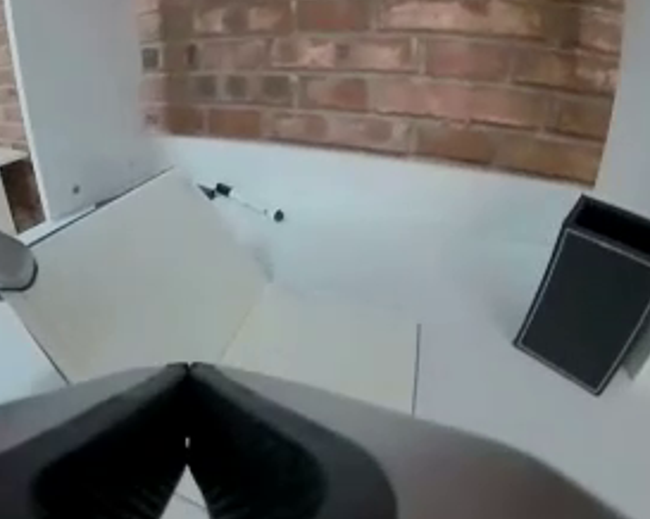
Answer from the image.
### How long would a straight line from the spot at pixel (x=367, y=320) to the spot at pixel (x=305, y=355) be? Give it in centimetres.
7.4 cm

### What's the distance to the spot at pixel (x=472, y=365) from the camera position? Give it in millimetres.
316 mm

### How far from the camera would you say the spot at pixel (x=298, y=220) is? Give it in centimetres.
50.0 cm

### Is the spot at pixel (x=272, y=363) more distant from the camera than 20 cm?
yes

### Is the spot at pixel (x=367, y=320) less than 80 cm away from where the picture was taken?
yes

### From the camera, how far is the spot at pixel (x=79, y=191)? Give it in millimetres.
459 mm

